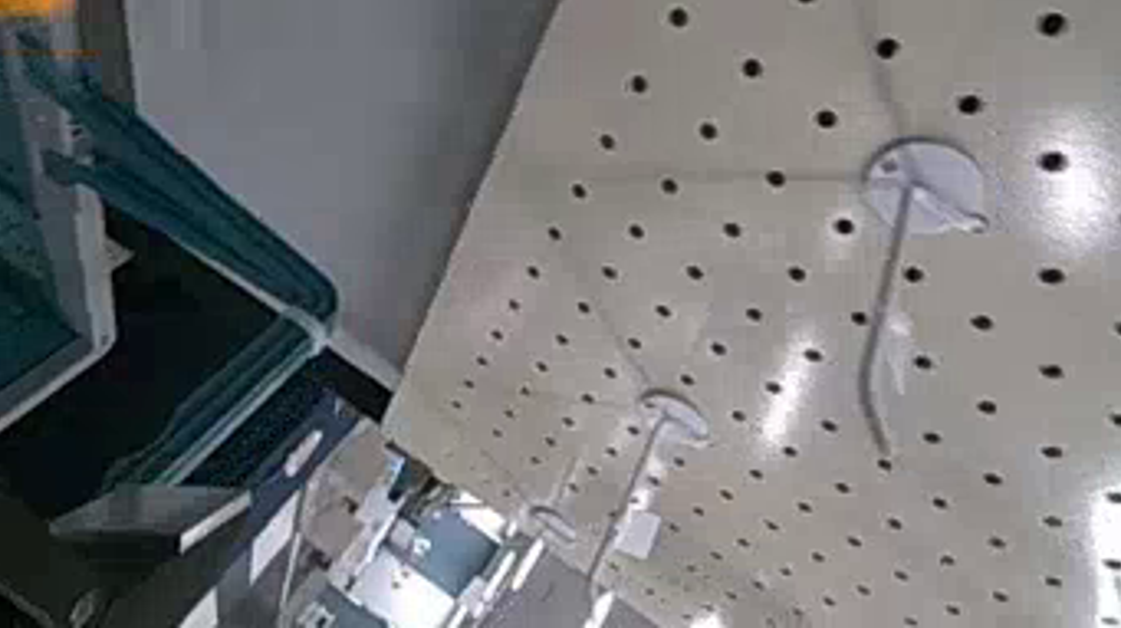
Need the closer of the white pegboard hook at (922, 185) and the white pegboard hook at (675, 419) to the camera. The white pegboard hook at (922, 185).
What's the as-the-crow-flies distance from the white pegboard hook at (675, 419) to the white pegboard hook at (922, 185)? About 6.8 inches.
